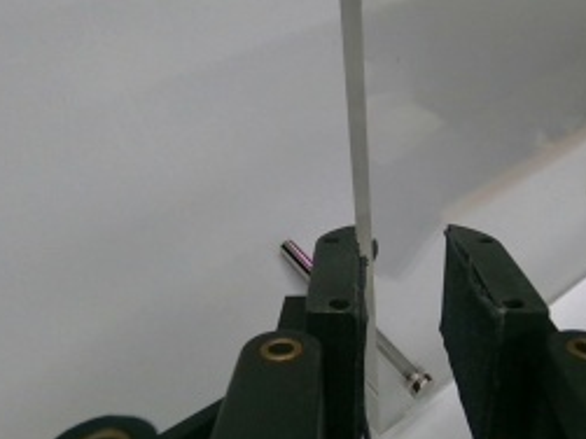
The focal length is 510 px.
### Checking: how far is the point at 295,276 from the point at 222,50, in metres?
0.127 metres or so.

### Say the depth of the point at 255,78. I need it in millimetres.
The camera is 236 millimetres from the point at 255,78.

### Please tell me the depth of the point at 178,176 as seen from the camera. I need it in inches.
About 7.9 inches from the camera.

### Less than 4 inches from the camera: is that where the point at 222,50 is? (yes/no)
no

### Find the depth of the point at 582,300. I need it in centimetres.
17.0 centimetres from the camera.

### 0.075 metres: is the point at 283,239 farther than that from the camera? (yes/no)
yes

